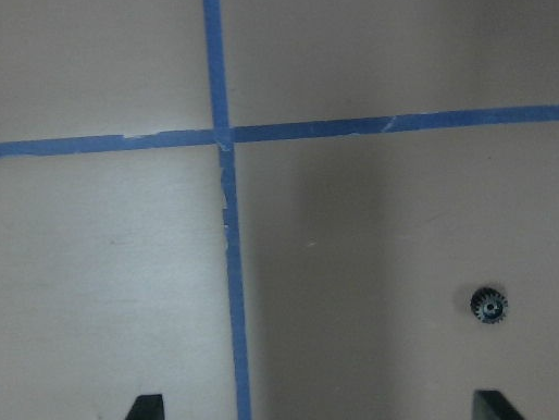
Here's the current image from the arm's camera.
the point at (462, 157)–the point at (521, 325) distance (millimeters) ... 124
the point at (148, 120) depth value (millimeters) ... 318
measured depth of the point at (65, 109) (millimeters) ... 317
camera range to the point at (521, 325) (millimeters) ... 342
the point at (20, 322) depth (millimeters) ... 344
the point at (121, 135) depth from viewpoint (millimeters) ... 319
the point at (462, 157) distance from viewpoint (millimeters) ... 321
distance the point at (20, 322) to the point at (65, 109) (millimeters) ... 150
